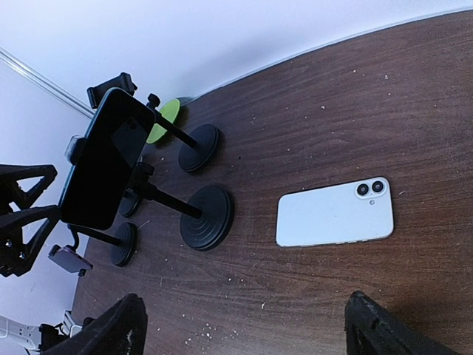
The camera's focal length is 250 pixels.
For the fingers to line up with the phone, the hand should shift 12 cm right.
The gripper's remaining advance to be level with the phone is 16 cm.
